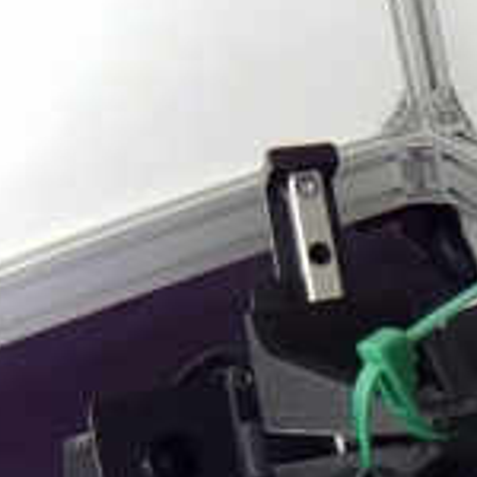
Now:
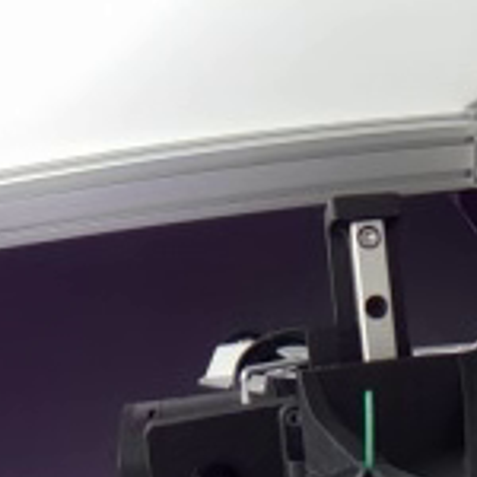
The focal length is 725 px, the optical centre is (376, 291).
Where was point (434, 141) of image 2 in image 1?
[358, 166]
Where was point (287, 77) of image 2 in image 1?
[201, 136]
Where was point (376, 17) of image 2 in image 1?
[275, 58]
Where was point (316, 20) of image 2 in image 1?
[217, 74]
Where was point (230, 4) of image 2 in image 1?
[131, 76]
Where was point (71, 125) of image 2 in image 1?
[2, 227]
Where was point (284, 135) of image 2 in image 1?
[210, 192]
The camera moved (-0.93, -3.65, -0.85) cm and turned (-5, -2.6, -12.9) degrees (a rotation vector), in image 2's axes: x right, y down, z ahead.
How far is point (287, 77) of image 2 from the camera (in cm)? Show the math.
Match in image 1: (201, 136)
Lens distortion: too large to triangulate
Depth by eye ≈ 73.8 cm
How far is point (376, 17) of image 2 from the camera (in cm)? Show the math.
Match in image 1: (275, 58)
Lens distortion: too large to triangulate
Depth by eye ≈ 71.9 cm
